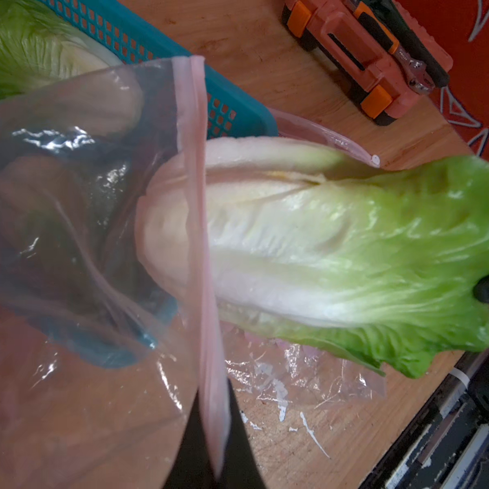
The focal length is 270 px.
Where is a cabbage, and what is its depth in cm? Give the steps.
Position in the image: (353, 253)
Edges: (383, 361), (401, 171)
Size in the image = √((401 − 383)² + (361 − 171)²) = 191 px
Physical size ≈ 8.0 cm
Depth = focal length × physical size / size in the image = 270 × 8.0 / 191 = 11.3 cm
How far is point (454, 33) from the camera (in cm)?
52.1
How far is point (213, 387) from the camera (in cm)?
8.3
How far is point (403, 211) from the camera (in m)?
0.108
